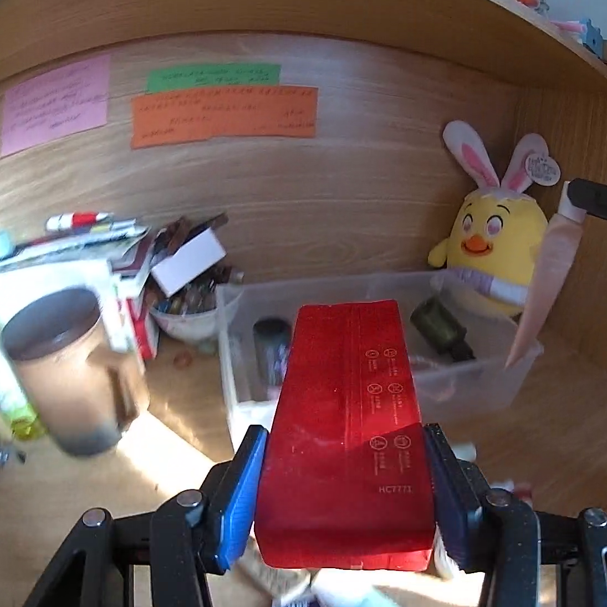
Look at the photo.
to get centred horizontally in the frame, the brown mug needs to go right.
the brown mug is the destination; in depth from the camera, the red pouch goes farther
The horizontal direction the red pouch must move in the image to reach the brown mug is left.
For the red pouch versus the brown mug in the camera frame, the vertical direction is down.
